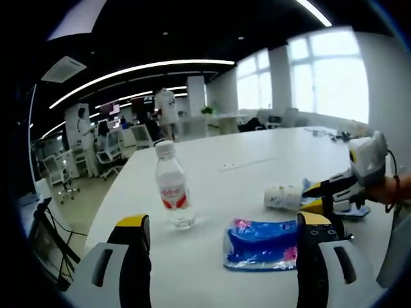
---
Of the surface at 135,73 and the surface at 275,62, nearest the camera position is the surface at 275,62.
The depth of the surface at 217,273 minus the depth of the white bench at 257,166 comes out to -36 centimeters.
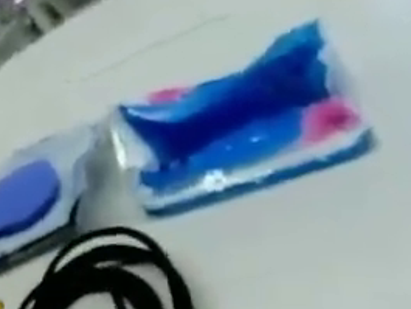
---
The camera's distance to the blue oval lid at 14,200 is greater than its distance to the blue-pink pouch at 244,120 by 4 centimeters.
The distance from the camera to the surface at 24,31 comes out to 271 centimeters.
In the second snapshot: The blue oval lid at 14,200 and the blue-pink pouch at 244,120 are 19 centimeters apart.
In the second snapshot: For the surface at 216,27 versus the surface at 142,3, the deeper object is the surface at 142,3.
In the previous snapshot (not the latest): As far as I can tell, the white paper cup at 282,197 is 25 centimeters from the camera.
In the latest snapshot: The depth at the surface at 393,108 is 17 centimeters.
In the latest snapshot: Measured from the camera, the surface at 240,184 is 17 centimeters away.
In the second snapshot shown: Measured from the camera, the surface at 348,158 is 16 centimeters away.
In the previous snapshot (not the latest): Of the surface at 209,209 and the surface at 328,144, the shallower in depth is the surface at 209,209.
